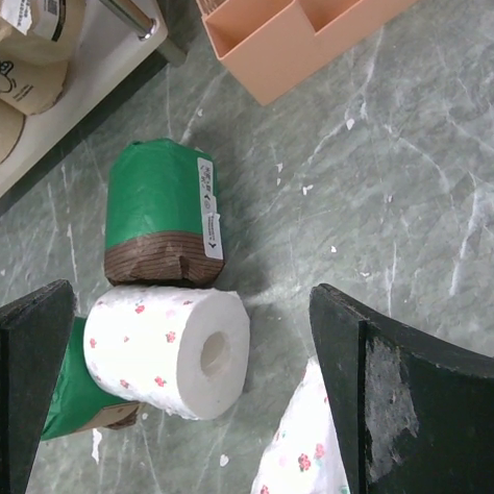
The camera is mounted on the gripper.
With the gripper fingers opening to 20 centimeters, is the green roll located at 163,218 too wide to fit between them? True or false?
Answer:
false
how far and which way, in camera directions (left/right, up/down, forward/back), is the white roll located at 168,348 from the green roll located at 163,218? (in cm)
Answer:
right by 0.9, down by 10.3 and back by 5.2
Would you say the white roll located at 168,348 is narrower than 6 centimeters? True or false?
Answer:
false
